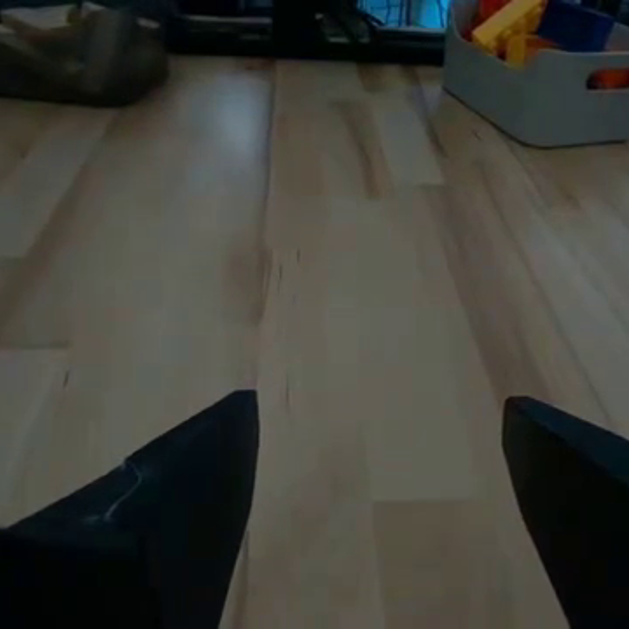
[request] What would it take, sideways and vertically, for the arm to point at the grey bin at [535, 98]?
[reply] right by 15.9 centimetres; up by 6.1 centimetres
[request] How far forward along the gripper's axis does the grey bin at [535, 98] sit relative to the gripper's fingertips?
[reply] 41.4 centimetres
